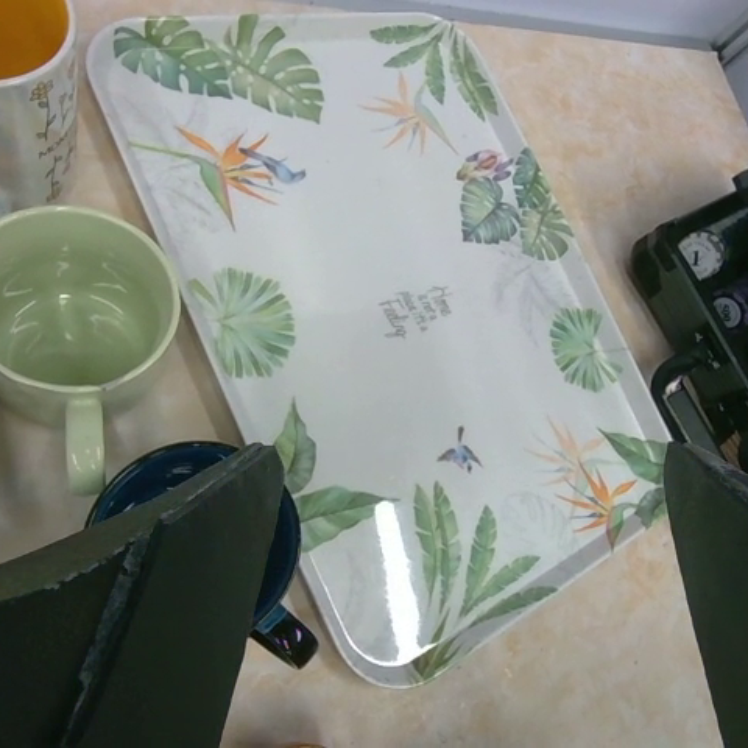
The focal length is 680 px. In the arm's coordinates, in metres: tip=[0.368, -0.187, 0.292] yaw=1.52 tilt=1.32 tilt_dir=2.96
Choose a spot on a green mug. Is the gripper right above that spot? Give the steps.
Green mug: pixel (63, 287)
Going straight down, the gripper lands at: (240, 583)
Gap right in the picture ~ -0.115 m
Gap up in the picture ~ 0.140 m
Picture right, in the arm's axes = (cos(yaw), sin(yaw)) = (cos(1.52), sin(1.52)) = (0.051, 0.999)
Picture up, in the arm's axes = (-sin(yaw), cos(yaw)) = (-0.999, 0.051)
Move = gap right * picture right + gap up * picture up = -0.115 * (0.051, 0.999) + 0.140 * (-0.999, 0.051) = (-0.146, -0.108) m
New position = tip + move = (0.368, -0.187) + (-0.146, -0.108) = (0.222, -0.295) m
Length of the move = sqrt((-0.146)**2 + (-0.108)**2) = 0.182 m
Lined up (within 0.02 m)? 0.182 >= 0.02, so no
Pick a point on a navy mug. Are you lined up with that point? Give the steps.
Navy mug: pixel (172, 463)
Going straight down, the gripper lands at: (240, 583)
Gap right in the picture ~ -0.049 m
Gap up in the picture ~ 0.041 m
Picture right, in the arm's axes = (cos(yaw), sin(yaw)) = (cos(1.52), sin(1.52)) = (0.051, 0.999)
Picture up, in the arm's axes = (-sin(yaw), cos(yaw)) = (-0.999, 0.051)
Move = gap right * picture right + gap up * picture up = -0.049 * (0.051, 0.999) + 0.041 * (-0.999, 0.051) = (-0.043, -0.047) m
New position = tip + move = (0.368, -0.187) + (-0.043, -0.047) = (0.325, -0.234) m
Length of the move = sqrt((-0.043)**2 + (-0.047)**2) = 0.064 m
Lined up (within 0.02 m)? 0.064 >= 0.02, so no
